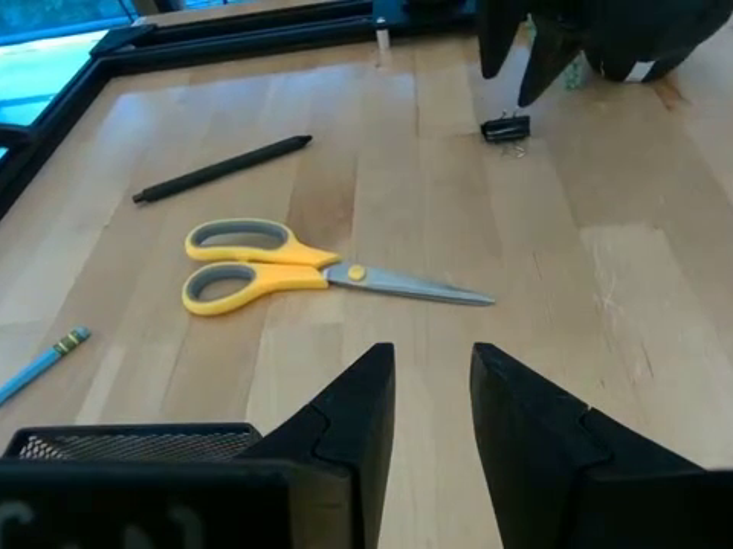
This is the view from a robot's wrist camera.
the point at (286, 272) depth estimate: 301 mm
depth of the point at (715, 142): 326 mm
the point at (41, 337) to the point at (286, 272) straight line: 158 mm
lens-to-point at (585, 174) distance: 327 mm
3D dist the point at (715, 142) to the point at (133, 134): 476 mm
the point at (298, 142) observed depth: 401 mm
